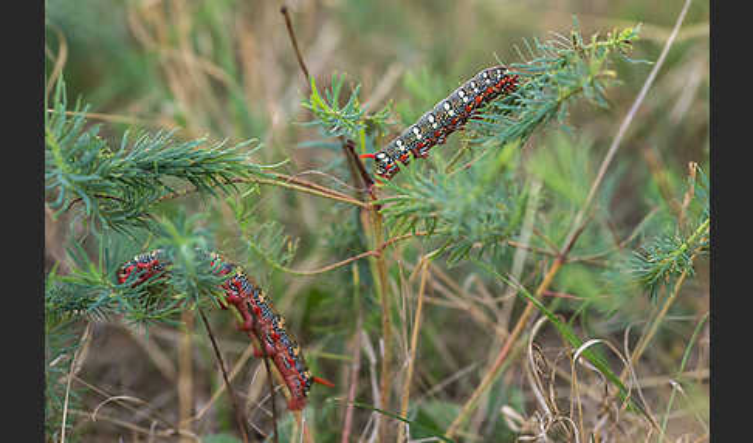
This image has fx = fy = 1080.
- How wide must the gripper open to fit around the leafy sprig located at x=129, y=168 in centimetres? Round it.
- 3 centimetres
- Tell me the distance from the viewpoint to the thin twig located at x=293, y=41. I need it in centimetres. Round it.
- 34 centimetres
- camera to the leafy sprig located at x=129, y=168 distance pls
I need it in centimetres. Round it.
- 32 centimetres
